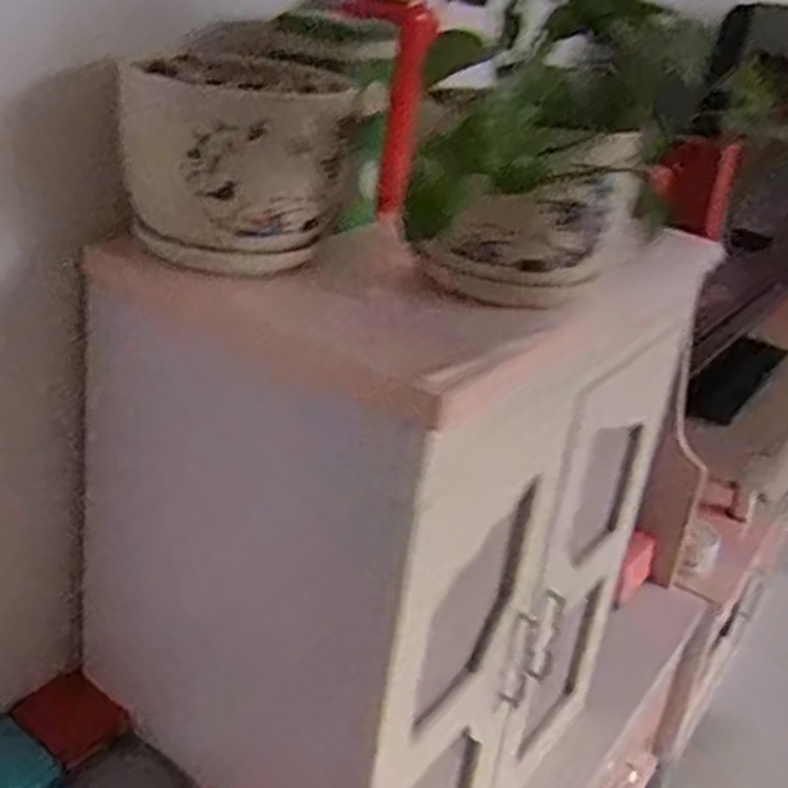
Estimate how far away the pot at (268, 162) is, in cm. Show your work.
Opposite edges: (115, 109), (386, 109)
Real span ~ 20.5 cm
Span in pixels = 386 - 115 = 271 px
Focal length ~ 940 px
Distance from the camera = focal length * real span / span in pixels = 940 * 20.5 / 271 = 71.1 cm
